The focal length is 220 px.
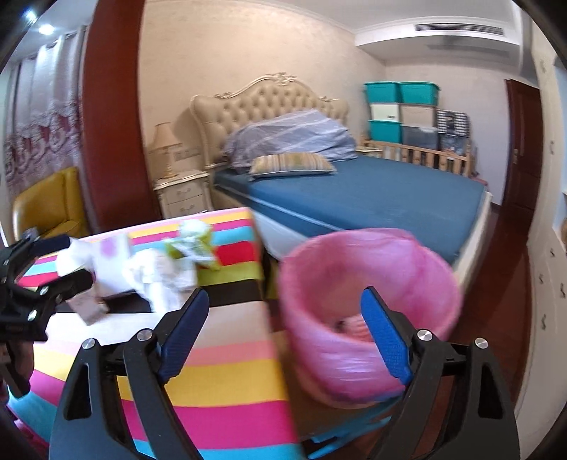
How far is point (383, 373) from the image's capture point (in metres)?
0.16

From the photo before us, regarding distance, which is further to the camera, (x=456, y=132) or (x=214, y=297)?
(x=456, y=132)

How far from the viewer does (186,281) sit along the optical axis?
248 millimetres

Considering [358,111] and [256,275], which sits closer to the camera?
[256,275]

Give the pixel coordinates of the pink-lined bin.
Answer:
[369,283]

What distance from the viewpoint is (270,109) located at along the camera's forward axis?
2.06 m

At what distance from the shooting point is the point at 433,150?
7.515 ft

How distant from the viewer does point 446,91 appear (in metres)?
2.26

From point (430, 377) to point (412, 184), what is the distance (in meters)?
1.38

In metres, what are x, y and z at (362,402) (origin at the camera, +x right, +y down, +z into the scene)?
(0.091, 0.197, 0.187)

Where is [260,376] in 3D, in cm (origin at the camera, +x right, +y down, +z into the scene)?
(-2.2, 13.1, 17.0)

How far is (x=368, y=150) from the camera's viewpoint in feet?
9.45

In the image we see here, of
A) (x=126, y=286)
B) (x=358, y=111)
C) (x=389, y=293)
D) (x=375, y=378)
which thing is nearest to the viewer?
(x=375, y=378)

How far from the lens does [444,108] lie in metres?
2.45

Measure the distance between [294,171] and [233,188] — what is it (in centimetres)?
52.8

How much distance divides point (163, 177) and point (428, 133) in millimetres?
3209

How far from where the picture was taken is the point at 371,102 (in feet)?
9.20

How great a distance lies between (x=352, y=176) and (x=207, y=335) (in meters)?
1.32
